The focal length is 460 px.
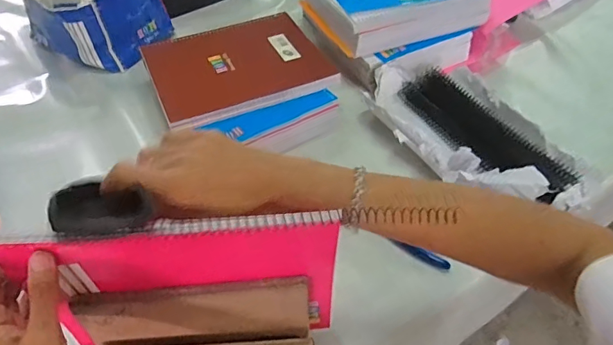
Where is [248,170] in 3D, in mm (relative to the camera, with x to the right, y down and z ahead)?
(-44, -2, 346)

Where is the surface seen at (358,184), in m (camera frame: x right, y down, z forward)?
(0.041, 0.009, 0.362)

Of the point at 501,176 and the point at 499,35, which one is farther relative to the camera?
the point at 499,35

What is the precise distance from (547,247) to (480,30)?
51.7cm

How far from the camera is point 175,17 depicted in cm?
90.6

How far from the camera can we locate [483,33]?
0.751m

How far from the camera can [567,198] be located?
52.9cm

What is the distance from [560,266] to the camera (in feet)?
1.090

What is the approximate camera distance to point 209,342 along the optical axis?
43.5 cm

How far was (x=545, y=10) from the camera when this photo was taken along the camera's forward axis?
86.0 cm

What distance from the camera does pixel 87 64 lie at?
0.735 meters

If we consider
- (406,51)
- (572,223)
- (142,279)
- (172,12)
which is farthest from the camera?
(172,12)

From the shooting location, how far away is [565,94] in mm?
719

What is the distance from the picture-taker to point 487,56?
76.3cm

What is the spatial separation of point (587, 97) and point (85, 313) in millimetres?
748

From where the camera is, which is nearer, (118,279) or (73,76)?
(118,279)

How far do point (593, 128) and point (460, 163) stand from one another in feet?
0.872

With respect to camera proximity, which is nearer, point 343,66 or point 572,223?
point 572,223

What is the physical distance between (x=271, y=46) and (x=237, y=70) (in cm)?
7.5

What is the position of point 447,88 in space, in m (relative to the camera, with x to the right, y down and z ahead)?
(0.222, -0.134, 0.728)

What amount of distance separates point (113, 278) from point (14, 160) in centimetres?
37.8

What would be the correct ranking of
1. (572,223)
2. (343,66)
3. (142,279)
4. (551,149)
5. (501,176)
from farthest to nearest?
(343,66)
(551,149)
(501,176)
(142,279)
(572,223)
